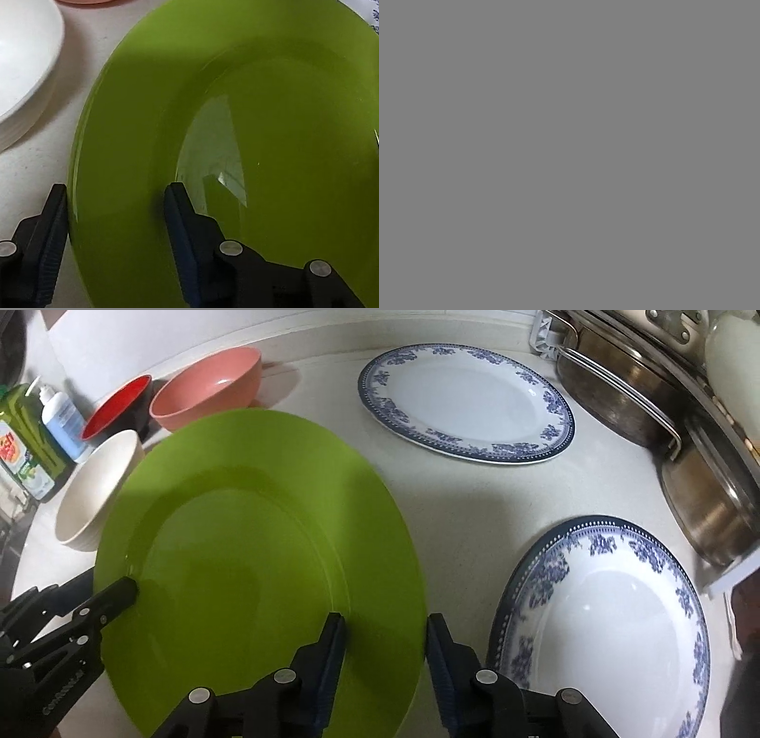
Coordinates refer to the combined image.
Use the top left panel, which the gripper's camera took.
Question: closer one? the point at x=258, y=142 / the point at x=61, y=107
[A] the point at x=258, y=142
[B] the point at x=61, y=107
Answer: A

Question: closer one? the point at x=322, y=262 / the green plate seen at x=269, y=99
[A] the green plate seen at x=269, y=99
[B] the point at x=322, y=262
Answer: B

Question: closer one? the point at x=177, y=64 / the point at x=349, y=56
[A] the point at x=177, y=64
[B] the point at x=349, y=56
Answer: A

Question: How far does the point at x=241, y=6 lie from the point of view of this shot?
[A] 23.3 centimeters
[B] 13.9 centimeters
[C] 38.9 centimeters
[D] 8.3 centimeters
Answer: B

Question: Camera distance of the point at x=184, y=149?
[A] 27.0 centimeters
[B] 19.1 centimeters
[C] 13.6 centimeters
Answer: C

